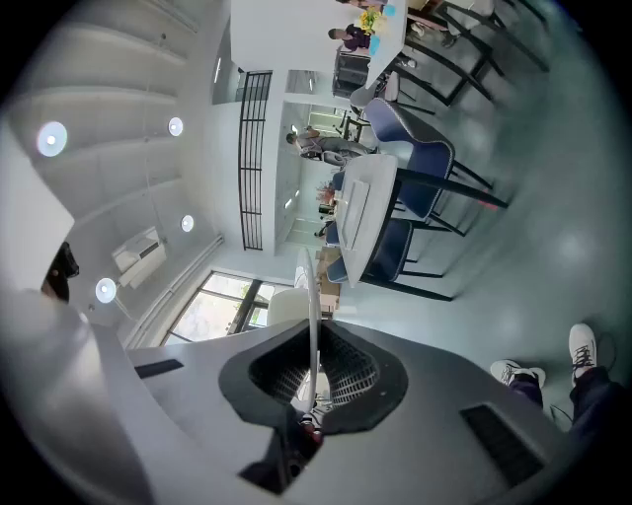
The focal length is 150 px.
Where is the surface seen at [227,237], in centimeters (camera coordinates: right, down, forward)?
(-379.6, -48.1, 561.6)

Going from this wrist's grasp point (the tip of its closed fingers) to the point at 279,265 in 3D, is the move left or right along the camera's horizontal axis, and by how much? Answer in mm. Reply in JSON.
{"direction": "left", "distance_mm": 1479}

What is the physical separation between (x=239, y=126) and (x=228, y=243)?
442.1 cm

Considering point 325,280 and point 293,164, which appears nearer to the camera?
point 325,280

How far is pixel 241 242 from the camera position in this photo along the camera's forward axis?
5768mm

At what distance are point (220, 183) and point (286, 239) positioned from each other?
356.0cm

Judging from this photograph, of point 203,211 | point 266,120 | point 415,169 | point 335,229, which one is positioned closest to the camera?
point 415,169

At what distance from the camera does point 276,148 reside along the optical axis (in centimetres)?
388.1

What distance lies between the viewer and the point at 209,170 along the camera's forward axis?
13.281 ft

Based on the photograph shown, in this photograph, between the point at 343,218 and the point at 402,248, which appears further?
the point at 343,218

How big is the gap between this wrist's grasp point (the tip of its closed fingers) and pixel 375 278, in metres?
0.740

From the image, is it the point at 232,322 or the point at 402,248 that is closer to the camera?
the point at 402,248

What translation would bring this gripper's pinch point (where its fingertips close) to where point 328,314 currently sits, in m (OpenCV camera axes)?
(0.282, 1.977, 4.309)

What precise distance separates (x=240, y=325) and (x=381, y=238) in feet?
15.020

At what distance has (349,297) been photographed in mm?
3154

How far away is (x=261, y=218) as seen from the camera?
17.122 feet

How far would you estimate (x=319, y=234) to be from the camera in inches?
282.50

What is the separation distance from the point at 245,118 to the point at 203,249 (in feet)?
15.743

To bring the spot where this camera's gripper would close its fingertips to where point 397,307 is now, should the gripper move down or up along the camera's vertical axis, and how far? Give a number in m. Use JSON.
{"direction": "down", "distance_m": 0.554}

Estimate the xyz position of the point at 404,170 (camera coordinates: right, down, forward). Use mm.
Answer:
(322, -300, 486)

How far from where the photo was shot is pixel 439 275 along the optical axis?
2.917 feet

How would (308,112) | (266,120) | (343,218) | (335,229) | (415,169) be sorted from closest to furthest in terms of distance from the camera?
(415,169)
(343,218)
(335,229)
(266,120)
(308,112)

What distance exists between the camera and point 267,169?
13.913 feet

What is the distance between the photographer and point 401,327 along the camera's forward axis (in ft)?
4.041

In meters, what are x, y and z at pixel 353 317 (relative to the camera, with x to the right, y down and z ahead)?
(0.633, 1.293, 2.648)

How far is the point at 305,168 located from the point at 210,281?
603.1 centimetres

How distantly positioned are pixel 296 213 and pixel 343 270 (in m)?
6.962
